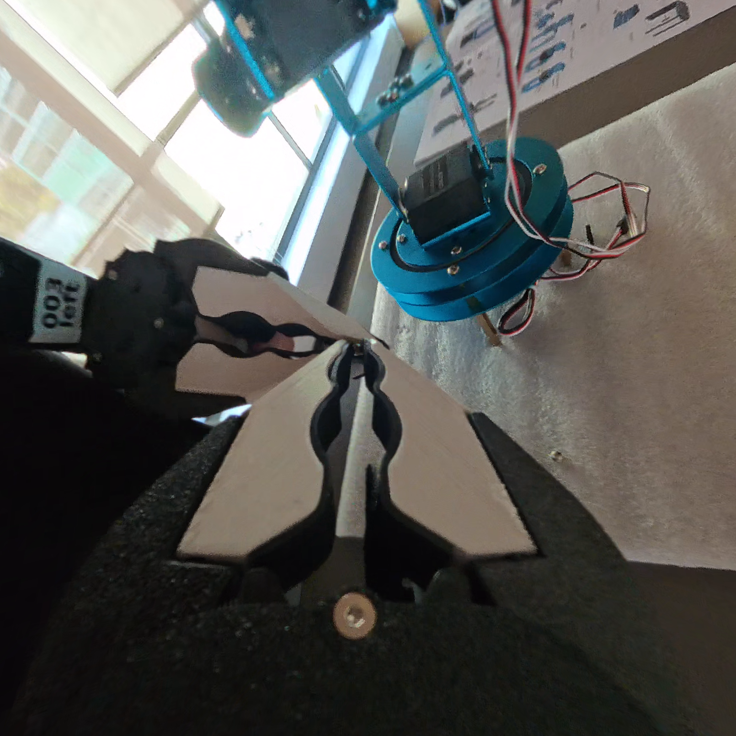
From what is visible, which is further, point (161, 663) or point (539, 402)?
point (539, 402)

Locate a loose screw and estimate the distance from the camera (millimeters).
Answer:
(554,455), 194 millimeters

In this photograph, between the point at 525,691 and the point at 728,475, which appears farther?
the point at 728,475

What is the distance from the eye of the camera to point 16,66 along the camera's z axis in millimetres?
1462

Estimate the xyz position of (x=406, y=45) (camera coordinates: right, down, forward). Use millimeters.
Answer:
(411, -3531, 4172)

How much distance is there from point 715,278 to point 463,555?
0.226 metres

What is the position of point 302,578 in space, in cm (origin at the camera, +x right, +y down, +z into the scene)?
(-1.3, 4.3, 7.3)

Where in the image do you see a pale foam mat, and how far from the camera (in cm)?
(632, 369), 19.6 cm

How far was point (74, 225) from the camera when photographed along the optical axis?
1.579 meters

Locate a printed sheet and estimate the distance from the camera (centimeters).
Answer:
(585, 27), 39.2 centimeters

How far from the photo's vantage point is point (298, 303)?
0.535 feet

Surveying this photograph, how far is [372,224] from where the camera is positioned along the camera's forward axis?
1.451ft

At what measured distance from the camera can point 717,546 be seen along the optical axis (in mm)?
146

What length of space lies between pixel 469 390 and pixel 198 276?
0.569ft

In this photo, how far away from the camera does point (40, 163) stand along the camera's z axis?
1.509 meters

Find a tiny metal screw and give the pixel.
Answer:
(356, 345)

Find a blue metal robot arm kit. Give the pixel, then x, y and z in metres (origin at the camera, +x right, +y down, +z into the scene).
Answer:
(466, 246), at (0.055, -0.068, 0.210)

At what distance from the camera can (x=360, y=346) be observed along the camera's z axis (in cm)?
14.5

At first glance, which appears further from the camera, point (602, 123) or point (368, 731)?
point (602, 123)

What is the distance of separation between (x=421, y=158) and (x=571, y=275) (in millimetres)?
297

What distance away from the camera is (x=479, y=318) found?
0.764 feet
